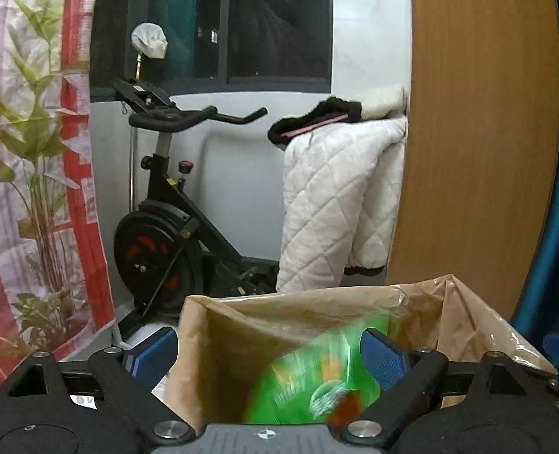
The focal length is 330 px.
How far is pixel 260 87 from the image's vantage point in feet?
4.073

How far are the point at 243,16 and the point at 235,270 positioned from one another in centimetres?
112.0

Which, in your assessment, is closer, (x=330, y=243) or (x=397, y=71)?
(x=330, y=243)

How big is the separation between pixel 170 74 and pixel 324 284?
1.288 meters

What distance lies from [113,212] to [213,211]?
47.2cm

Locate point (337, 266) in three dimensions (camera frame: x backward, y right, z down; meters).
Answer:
(-0.793, 0.142, 0.096)

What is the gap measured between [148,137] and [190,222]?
584 millimetres

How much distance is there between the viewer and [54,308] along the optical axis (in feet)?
2.603

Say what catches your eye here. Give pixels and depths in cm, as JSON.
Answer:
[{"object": "exercise bike", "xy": [169, 221], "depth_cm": 113.2}, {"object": "quilted white blanket", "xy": [341, 204], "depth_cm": 74.1}, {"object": "wooden panel", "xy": [481, 133], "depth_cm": 49.0}]

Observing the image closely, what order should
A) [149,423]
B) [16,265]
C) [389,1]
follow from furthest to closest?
[389,1], [16,265], [149,423]

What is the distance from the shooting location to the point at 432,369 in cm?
8.1

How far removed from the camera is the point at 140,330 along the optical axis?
130.8 cm

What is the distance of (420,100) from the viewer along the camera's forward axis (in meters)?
0.515

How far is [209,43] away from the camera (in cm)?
135.5

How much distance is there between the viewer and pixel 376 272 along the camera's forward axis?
0.817 meters

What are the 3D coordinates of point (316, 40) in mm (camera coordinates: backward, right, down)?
(-1179, 153, -767)

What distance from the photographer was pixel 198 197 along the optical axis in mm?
1426

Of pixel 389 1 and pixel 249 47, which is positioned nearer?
pixel 389 1
